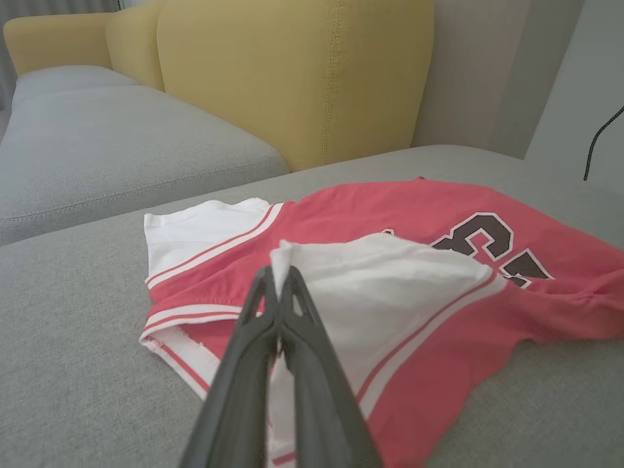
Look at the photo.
- What's the z-distance of the garment at <432, 214> from the camera, in centimetres? Just the number.
= 30.9
- Depth-wise, which is further back, the spot at pixel <534, 254> or the yellow backrest at <283, 65>?
= yellow backrest at <283, 65>
- Report the depth value at the spot at pixel <67, 428>. Give it in centimetres. Just the number.
= 14.8
- How far away does the spot at pixel <570, 184> sit from the point where this was shot, in centimetres? Just the number.
= 49.1
- Quick one: depth of the spot at pixel <551, 234>, in centimetres? Just the number.
= 28.2
- In this image, which is closer: the spot at pixel <344, 201> or the spot at pixel <17, 63>?
= spot at pixel <344, 201>
